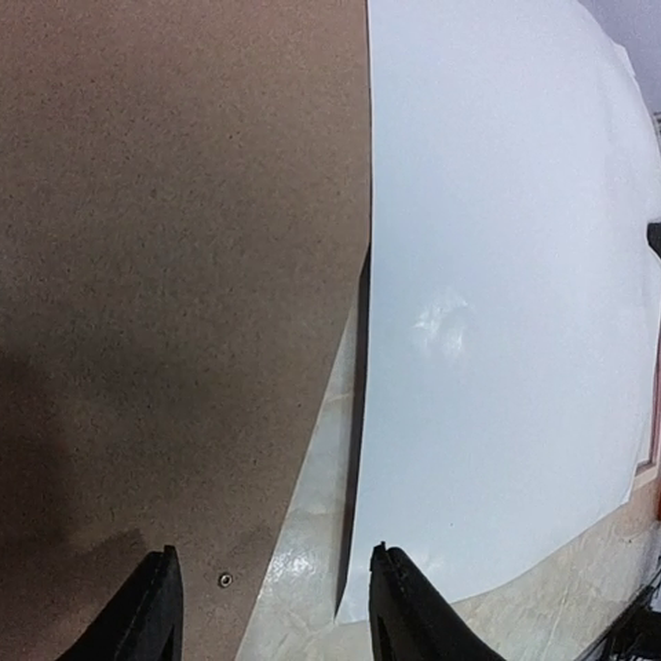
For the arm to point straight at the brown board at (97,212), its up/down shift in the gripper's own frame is 6 centimeters up.
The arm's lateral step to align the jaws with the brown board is 4 centimeters left.
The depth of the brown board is 11 centimeters.
